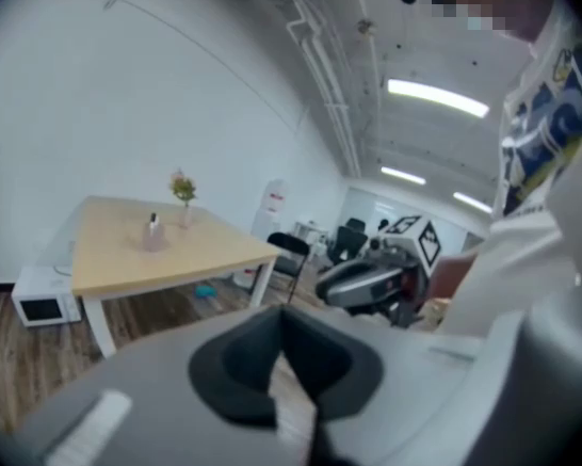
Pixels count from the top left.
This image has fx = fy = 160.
(1) Find the distance between the spot at pixel (183, 226) and the camera.
1: 0.39 m
2: 1.66 m
3: 0.80 m
Solution: 3
(2) Would you say the pen holder @ (154, 234) or the spot at pixel (253, 138) is farther from the camera?
1: the spot at pixel (253, 138)
2: the pen holder @ (154, 234)
Solution: 1
(3) distance from the spot at pixel (158, 301) to the pen holder @ (154, 234)?
1: 0.99 m
2: 1.82 m
Solution: 1
(4) how far is the spot at pixel (183, 226) from the spot at pixel (264, 175) in real life
1: 1.50 m
2: 0.88 m
Solution: 1
(5) camera to the spot at pixel (303, 277) distance pls
1: 2.62 m
2: 16.33 m
3: 8.87 m
4: 4.82 m
Solution: 1
